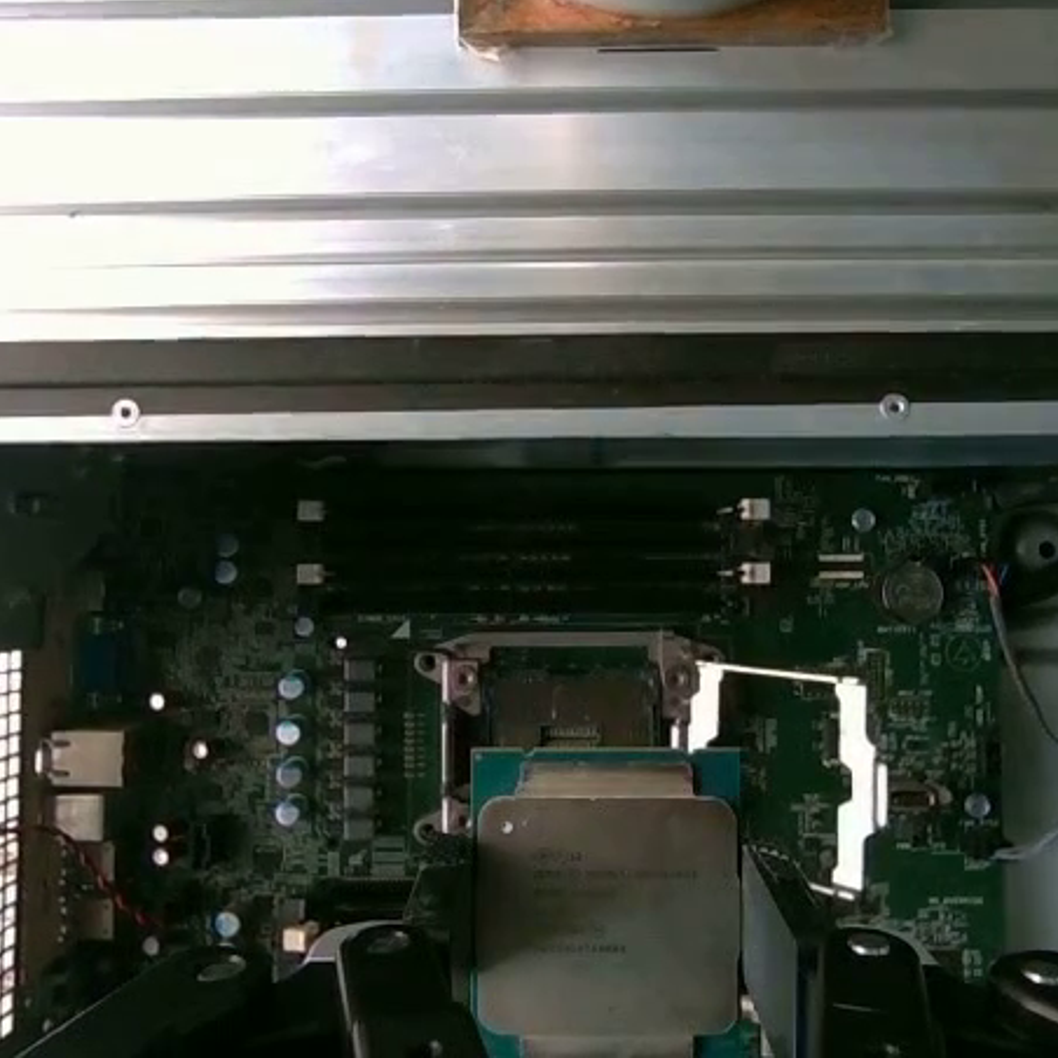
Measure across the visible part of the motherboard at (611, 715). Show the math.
Physical size ≈ 30.6 cm
Edges: (73, 703), (995, 724)
Size in pixels = sqrt((995 - 73)^2 + (724 - 703)^2) = 922 px
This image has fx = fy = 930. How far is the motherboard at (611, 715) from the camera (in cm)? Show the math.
Depth = focal length * physical size / size in pixels = 930 * 30.6 / 922 = 30.9 cm
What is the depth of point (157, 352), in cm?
16.7
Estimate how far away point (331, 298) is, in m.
0.34
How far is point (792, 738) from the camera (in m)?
0.31
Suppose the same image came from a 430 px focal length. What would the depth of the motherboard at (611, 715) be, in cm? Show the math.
Depth = focal length * physical size / size in pixels = 430 * 30.6 / 922 = 14.3 cm
